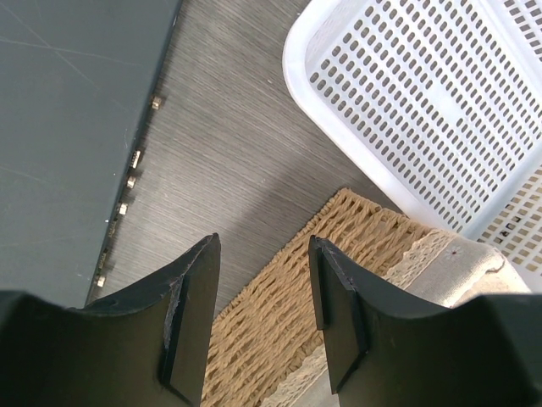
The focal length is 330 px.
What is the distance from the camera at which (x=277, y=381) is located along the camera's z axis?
0.220 metres

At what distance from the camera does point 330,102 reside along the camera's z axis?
12.50 inches

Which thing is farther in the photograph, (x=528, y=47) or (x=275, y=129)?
(x=528, y=47)

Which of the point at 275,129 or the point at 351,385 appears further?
the point at 275,129

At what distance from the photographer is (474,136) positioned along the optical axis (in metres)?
0.366

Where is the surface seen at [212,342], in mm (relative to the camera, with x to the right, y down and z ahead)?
(-58, 134, 316)

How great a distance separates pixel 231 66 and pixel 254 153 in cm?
7.9

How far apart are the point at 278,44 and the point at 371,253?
0.198 meters

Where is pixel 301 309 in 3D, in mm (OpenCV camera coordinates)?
(23, 83, 257)

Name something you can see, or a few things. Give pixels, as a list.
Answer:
- switch (135,158)

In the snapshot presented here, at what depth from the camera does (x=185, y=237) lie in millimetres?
317

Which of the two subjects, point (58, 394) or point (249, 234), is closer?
point (58, 394)

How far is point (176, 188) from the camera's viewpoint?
0.998 feet

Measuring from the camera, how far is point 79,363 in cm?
4.7

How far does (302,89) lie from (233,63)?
0.369 feet

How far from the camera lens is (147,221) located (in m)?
0.305

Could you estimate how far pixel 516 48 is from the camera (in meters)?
0.350

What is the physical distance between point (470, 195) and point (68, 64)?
41.2cm
